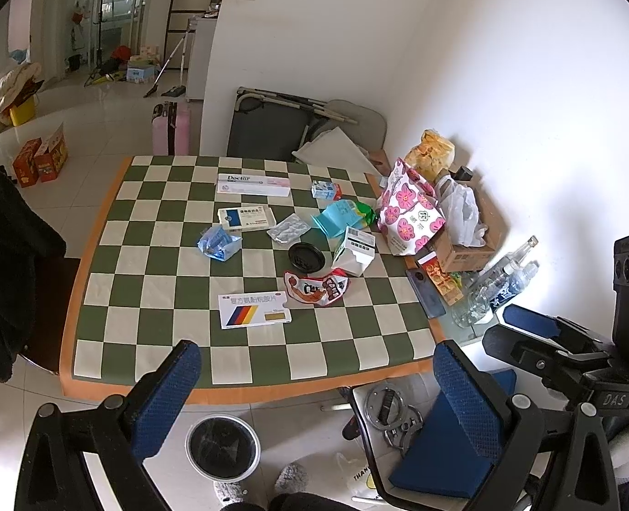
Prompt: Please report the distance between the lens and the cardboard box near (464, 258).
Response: 72.2 cm

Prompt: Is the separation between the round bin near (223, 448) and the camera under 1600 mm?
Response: yes

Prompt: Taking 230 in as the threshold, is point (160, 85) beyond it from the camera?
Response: no

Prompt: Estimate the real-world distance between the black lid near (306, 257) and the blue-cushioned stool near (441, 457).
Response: 71.9 cm

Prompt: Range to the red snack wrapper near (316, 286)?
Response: 65.0 cm

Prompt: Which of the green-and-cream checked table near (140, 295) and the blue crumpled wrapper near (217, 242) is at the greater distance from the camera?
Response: the blue crumpled wrapper

